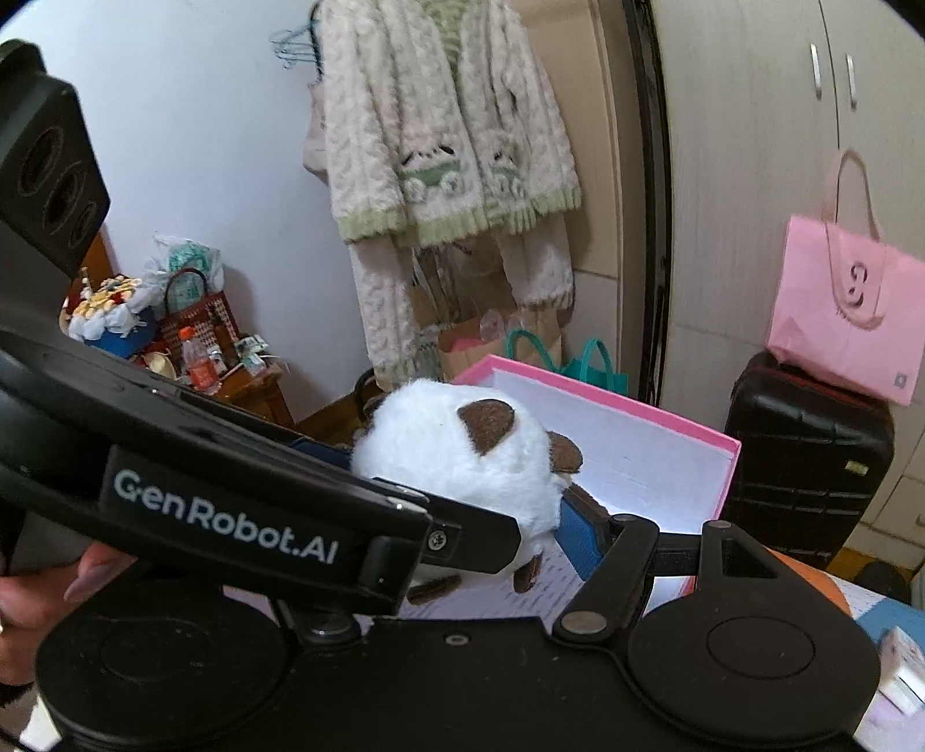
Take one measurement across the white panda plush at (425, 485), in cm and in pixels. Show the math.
Real size ≈ 7.2 cm
Opposite edges: (352, 459), (553, 532)
Size in pixels = √((553 - 352)² + (532 - 459)²) = 214 px
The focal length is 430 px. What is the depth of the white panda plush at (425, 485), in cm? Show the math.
Depth = focal length × real size / size in pixels = 430 × 7.2 / 214 = 14.5 cm
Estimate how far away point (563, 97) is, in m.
0.833
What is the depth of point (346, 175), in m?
0.679
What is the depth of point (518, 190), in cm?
88.4
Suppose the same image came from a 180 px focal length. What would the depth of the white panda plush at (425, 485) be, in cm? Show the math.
Depth = focal length × real size / size in pixels = 180 × 7.2 / 214 = 6.1 cm
